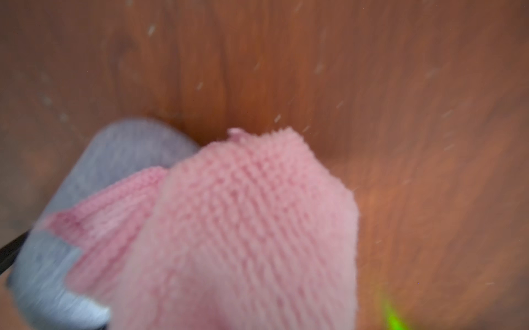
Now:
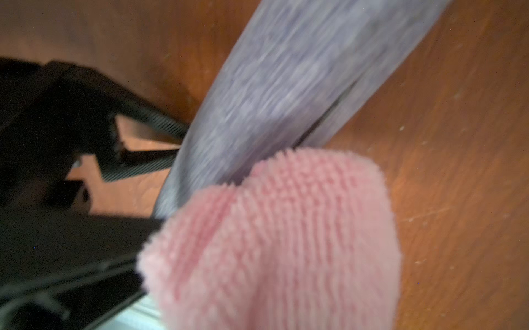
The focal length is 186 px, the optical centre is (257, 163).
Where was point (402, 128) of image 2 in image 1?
[280, 115]
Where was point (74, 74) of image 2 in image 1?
moved
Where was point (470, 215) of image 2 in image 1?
[380, 187]
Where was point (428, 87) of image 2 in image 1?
[288, 61]
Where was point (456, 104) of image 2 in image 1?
[325, 75]
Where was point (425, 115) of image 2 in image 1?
[297, 94]
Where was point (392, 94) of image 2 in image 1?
[252, 78]
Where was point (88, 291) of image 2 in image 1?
moved
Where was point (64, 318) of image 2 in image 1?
moved
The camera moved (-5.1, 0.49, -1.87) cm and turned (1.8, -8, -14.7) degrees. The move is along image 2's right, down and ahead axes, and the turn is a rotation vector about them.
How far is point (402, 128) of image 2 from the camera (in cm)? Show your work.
Same point in image 1: (280, 115)
Lens distortion: small
With the camera's turn undone = (280, 115) rotated by (-1.8, 8, 14.7) degrees = (318, 131)
Disparity in x = 318 - 402 = -84 px
Pixels from centre = 318 - 257 = 61 px
Depth = (focal length * move right - pixels from centre * move ahead) / disparity = (186 * (-5.1) - 61 * (-1.87)) / (-84) = (-948.6 - (-114.07)) / (-84) = -834.53 / (-84) = 9.9 cm
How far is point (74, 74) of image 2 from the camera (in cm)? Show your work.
Same point in image 1: it moved, so can't triangulate
Depth: about 9.0 cm
